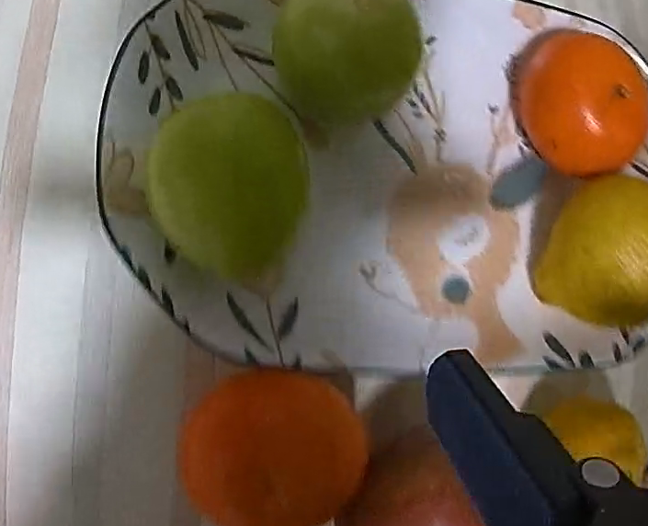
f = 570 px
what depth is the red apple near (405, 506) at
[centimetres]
17.5 cm

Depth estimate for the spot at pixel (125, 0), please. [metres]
0.211 m

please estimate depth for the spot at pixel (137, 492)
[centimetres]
20.6 cm

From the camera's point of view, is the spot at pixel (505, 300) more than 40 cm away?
no

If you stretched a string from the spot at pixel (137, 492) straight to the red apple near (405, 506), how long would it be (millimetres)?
106 mm

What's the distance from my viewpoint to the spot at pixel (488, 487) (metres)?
0.088 m

